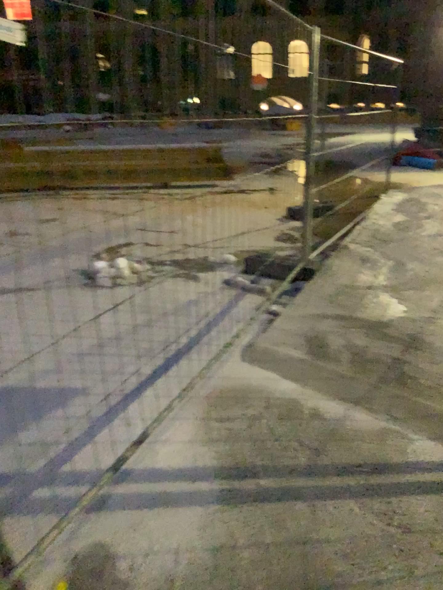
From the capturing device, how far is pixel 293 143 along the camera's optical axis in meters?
3.56

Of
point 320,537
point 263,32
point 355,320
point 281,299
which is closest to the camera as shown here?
point 320,537

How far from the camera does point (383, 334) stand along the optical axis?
3.08 metres

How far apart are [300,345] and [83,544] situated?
1.72m

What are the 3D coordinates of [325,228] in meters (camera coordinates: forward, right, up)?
(4.92, 1.05, 0.61)

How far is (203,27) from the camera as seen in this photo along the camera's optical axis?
81.3 inches

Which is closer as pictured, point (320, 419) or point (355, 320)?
point (320, 419)

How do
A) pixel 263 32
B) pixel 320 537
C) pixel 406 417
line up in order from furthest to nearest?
pixel 263 32 → pixel 406 417 → pixel 320 537

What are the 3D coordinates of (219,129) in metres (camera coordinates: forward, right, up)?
(2.38, -0.01, 0.77)

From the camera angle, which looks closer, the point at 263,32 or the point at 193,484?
the point at 193,484

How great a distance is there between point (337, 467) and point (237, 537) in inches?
21.5

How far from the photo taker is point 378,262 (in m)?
4.27

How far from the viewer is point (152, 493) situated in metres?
1.88

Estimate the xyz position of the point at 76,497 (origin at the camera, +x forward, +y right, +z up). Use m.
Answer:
(1.85, -0.54, -0.79)

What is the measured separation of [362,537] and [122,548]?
0.82 m

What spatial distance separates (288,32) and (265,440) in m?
2.61

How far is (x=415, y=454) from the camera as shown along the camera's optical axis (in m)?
2.09

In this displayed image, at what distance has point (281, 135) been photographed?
10.9 ft

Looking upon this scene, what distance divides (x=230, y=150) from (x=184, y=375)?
1251 mm

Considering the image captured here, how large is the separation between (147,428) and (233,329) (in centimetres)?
113

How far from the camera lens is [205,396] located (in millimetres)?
2539

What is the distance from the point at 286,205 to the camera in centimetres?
361

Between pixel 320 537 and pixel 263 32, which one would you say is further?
pixel 263 32
